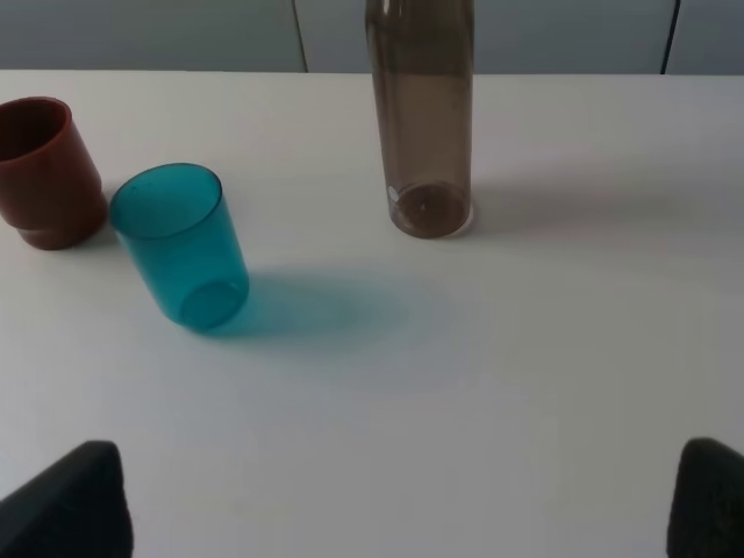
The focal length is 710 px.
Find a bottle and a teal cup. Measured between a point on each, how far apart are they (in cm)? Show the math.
Bottle: at (420, 117), depth ≈ 43.3 cm
Teal cup: at (179, 244), depth ≈ 41.4 cm
Offset across the image ≈ 16.2 cm
Depth offset = 43.3 - 41.4 = 1.9 cm
Straight-line distance = √(offset across the image² + depth offset²) = √(16.2² + 1.9²) = 16.3 cm
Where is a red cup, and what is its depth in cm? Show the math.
Pixel: (41, 174)
Opposite edges: (54, 99), (54, 249)
Apparent size = 249 - 99 = 150 px
Actual size ≈ 11.0 cm
Depth = focal length · actual size / apparent size = 710 · 11.0 / 150 = 52.1 cm
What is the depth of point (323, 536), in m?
0.38
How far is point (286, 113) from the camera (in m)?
0.62
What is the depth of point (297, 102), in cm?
62.9
